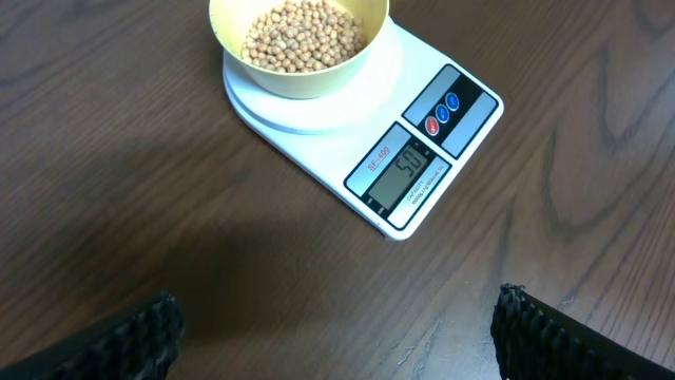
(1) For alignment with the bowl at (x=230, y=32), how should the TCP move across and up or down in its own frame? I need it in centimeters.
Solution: left 7.6, up 6.7
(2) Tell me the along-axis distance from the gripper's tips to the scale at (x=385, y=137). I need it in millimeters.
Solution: 181
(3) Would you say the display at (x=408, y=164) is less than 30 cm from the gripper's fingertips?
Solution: yes
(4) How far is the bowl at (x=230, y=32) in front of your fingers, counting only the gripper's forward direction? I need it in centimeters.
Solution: 19.2
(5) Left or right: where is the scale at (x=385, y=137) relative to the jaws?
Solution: right
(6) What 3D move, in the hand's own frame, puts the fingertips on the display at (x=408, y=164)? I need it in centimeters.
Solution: right 5.2, down 2.3, forward 16.8
